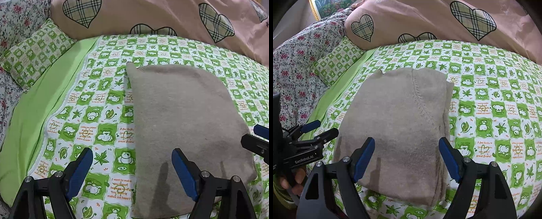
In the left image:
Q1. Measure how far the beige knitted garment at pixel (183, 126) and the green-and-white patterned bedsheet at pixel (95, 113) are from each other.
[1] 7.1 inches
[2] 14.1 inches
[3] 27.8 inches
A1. [1] 7.1 inches

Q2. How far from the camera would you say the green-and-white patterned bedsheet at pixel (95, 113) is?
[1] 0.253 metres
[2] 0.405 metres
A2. [1] 0.253 metres

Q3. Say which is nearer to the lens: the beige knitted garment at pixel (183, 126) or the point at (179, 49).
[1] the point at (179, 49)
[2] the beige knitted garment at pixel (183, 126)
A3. [2] the beige knitted garment at pixel (183, 126)

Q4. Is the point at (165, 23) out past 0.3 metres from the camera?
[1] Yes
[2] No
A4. [1] Yes

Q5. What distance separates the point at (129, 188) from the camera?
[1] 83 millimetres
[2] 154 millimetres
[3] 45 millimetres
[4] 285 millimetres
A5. [2] 154 millimetres

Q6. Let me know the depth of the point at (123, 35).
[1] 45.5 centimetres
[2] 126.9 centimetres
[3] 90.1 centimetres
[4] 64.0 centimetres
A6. [1] 45.5 centimetres

